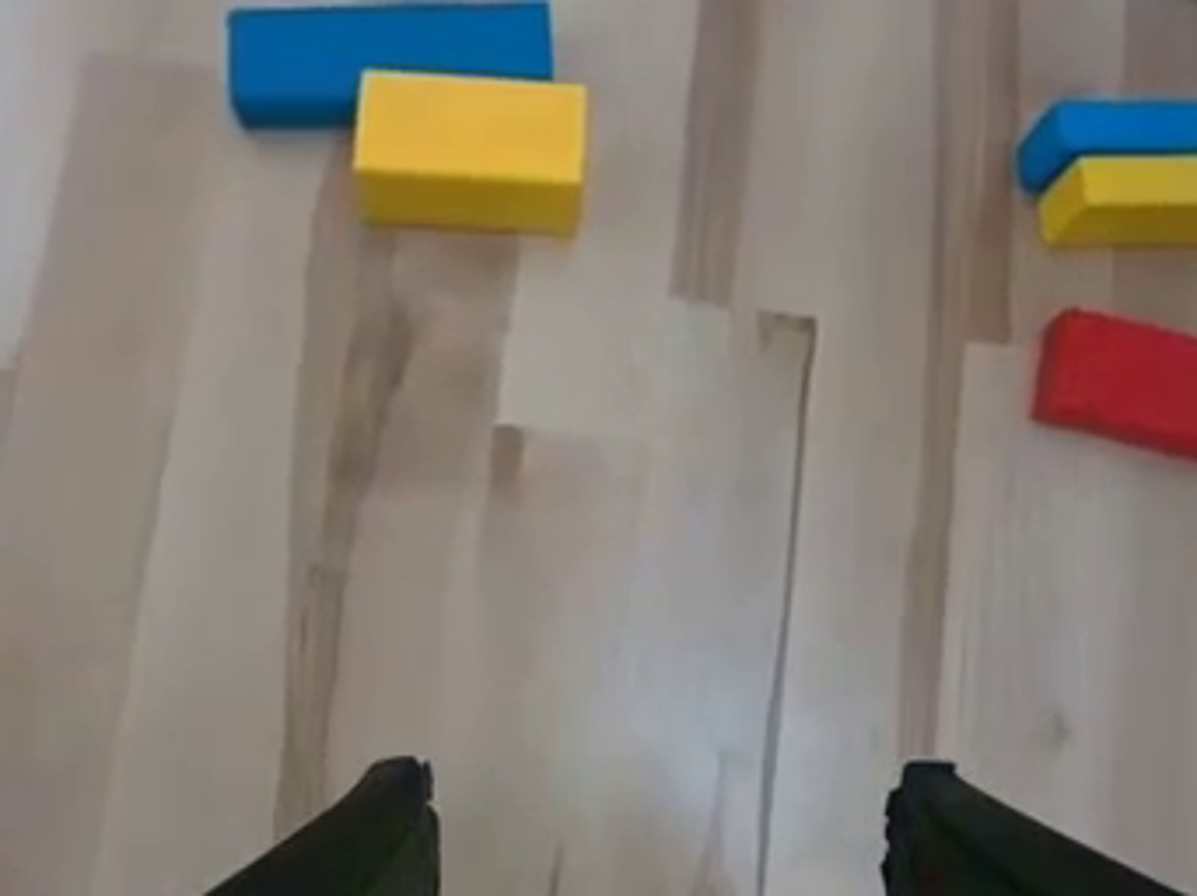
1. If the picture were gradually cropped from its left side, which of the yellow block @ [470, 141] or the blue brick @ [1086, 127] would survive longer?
the blue brick
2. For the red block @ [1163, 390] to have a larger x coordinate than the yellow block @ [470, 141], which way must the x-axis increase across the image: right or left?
right
